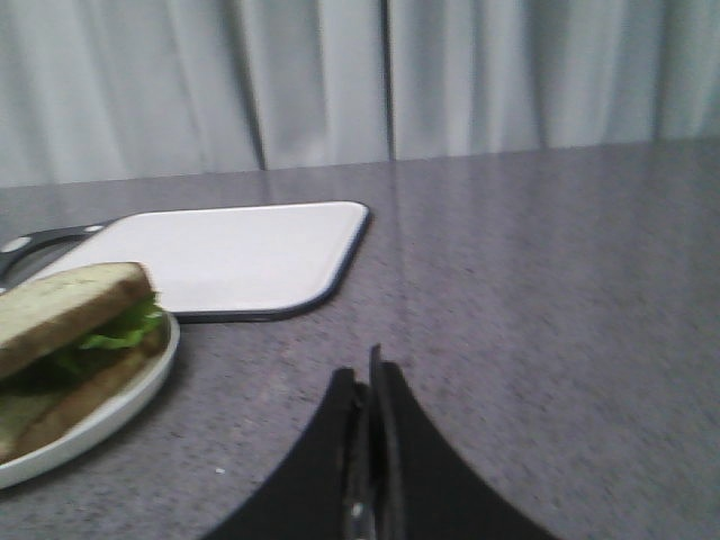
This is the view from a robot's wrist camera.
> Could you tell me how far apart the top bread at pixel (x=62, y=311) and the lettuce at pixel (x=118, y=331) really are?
approx. 0.04 m
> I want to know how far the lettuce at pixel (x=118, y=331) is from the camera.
approx. 0.35 m
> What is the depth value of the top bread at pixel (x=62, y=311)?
approx. 0.32 m
